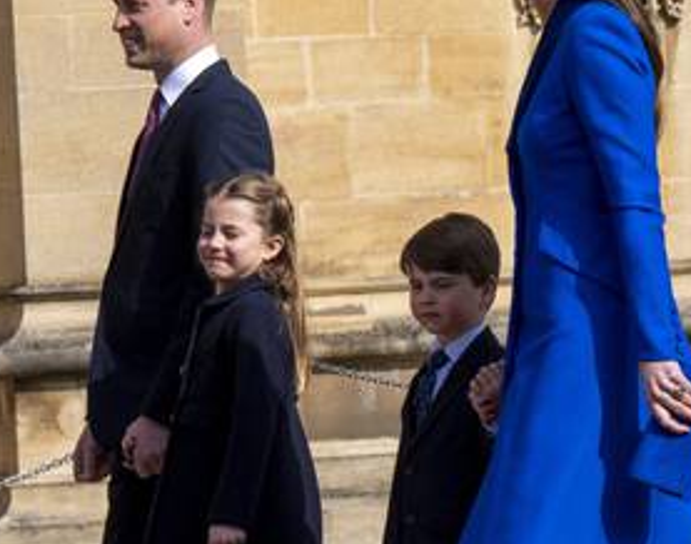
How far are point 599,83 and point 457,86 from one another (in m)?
12.0

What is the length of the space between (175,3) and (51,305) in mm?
9721

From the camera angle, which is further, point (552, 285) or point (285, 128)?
point (285, 128)

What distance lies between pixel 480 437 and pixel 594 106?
134 cm

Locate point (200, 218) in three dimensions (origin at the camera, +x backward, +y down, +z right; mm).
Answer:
(-13674, -112, -303)

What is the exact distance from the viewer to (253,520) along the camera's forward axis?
527 inches

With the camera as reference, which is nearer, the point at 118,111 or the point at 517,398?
the point at 517,398

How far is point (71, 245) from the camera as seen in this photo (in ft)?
77.1

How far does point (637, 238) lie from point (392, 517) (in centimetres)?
193

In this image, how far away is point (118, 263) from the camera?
13879mm

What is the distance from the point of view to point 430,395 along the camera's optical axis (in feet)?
45.3

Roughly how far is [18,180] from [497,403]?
1070 centimetres

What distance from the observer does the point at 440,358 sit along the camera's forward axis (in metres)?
13.8

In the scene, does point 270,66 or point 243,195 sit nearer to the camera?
point 243,195

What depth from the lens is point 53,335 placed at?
76.5ft

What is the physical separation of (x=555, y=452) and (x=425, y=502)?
4.55 ft

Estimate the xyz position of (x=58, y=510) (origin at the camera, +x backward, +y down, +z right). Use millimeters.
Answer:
(-23050, 841, -1013)

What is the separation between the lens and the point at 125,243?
13.8m

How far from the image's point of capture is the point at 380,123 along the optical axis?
24.3 metres

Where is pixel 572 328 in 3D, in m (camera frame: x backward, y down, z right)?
(-12.43, 0.11, 0.43)

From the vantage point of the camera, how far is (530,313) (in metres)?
12.6
